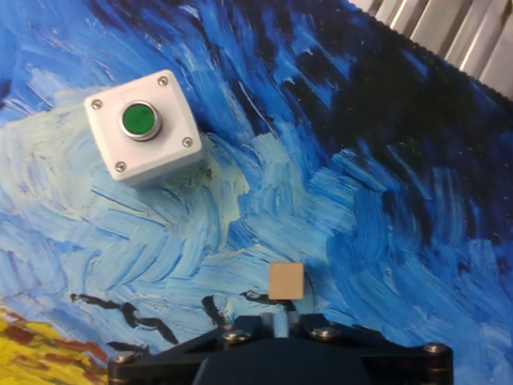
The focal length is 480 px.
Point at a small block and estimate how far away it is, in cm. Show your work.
Position in the image: (288, 287)
Opposite edges: (286, 263), (286, 299)
Size in pixels = 299 - 263 = 36 px
Real size ≈ 3.0 cm
Distance from the camera = focal length · real size / size in pixels = 480 · 3.0 / 36 = 40.0 cm
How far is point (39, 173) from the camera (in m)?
0.42
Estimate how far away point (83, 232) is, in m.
0.42
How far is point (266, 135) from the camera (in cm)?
44.6
